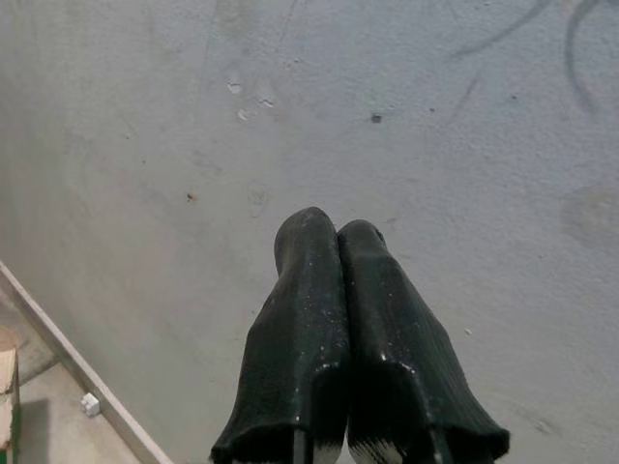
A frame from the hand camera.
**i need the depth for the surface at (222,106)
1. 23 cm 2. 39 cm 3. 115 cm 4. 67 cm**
2

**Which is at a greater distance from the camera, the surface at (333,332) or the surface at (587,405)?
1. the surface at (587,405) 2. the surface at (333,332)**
1

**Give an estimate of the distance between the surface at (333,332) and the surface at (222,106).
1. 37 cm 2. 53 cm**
1

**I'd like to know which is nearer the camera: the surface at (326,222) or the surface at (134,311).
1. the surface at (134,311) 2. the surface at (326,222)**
2

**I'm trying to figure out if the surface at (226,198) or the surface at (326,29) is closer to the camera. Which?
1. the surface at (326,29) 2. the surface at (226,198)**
1

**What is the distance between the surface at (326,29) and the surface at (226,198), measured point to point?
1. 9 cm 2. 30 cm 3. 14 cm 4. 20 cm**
4

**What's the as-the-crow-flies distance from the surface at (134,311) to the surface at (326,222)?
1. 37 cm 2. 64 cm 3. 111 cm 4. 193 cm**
2

